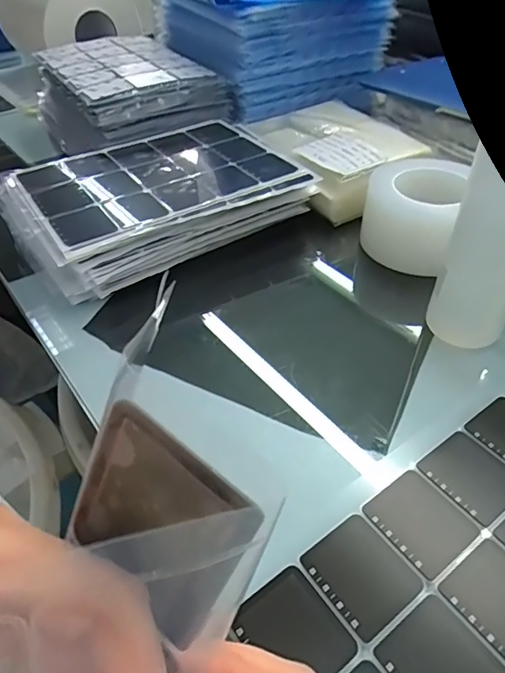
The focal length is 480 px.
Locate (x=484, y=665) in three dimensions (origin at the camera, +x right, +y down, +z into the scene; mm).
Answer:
(119, 170, 251)

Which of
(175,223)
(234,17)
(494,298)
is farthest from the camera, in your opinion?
(234,17)

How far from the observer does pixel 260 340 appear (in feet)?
1.922

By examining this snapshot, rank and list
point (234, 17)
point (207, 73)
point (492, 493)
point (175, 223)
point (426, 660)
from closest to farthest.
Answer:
point (426, 660), point (492, 493), point (175, 223), point (234, 17), point (207, 73)

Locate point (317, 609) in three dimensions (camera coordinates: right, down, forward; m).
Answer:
(0.036, 0.153, 0.272)

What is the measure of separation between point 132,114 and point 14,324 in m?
0.504

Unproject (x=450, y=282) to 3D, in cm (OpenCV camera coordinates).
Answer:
(16.1, -4.4, 39.6)

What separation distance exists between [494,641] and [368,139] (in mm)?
514

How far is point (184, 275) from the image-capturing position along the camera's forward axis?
0.512 metres

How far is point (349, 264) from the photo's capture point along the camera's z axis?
0.599m

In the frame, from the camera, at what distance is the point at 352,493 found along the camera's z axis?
1.051 feet

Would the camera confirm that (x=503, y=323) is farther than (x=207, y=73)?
No

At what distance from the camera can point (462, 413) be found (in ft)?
1.201

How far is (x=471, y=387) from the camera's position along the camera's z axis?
1.259 ft

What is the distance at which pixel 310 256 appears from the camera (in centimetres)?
58.8

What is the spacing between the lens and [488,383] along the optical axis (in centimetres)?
38.5

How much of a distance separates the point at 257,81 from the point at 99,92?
0.668ft

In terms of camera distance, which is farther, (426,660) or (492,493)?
(492,493)

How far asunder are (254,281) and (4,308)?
0.562 metres

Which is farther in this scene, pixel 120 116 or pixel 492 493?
pixel 120 116

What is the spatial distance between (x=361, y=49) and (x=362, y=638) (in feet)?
2.353

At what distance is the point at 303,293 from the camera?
0.596 metres

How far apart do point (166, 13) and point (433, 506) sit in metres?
0.818
